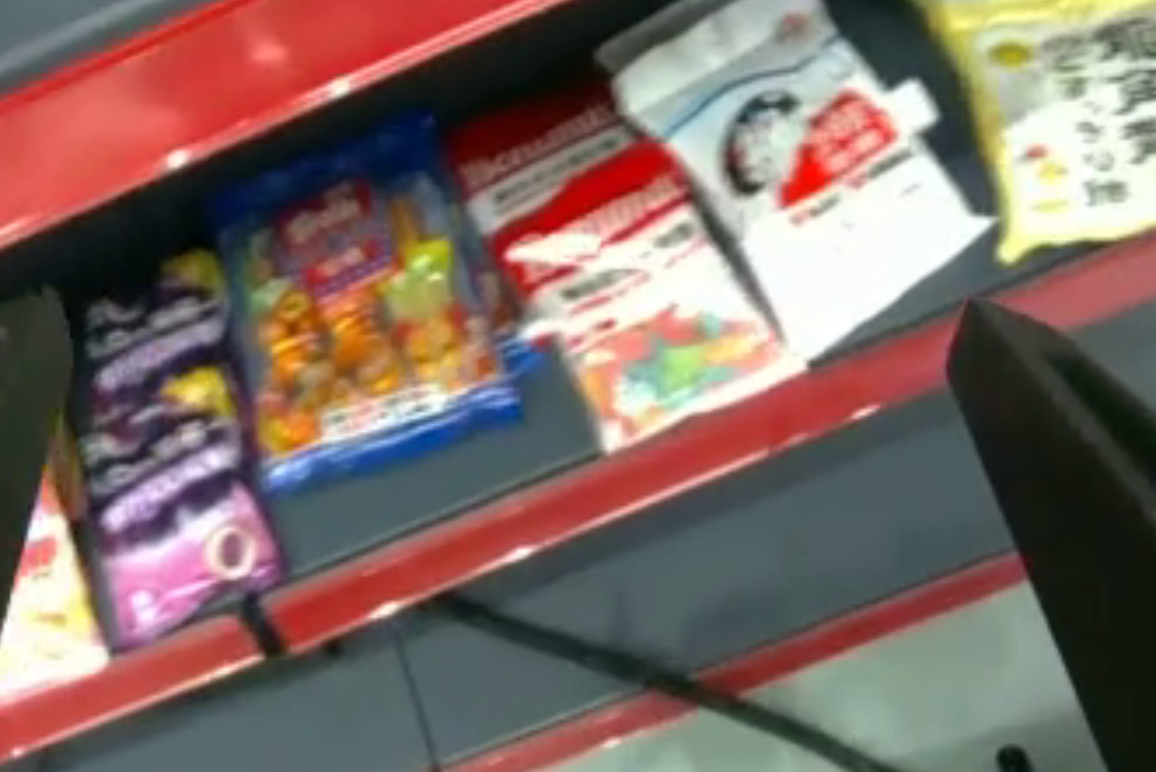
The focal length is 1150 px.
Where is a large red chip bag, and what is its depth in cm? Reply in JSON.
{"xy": [578, 190], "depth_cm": 71.9}
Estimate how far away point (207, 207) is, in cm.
79.7
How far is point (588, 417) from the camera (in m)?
0.691
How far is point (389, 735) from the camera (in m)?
1.037
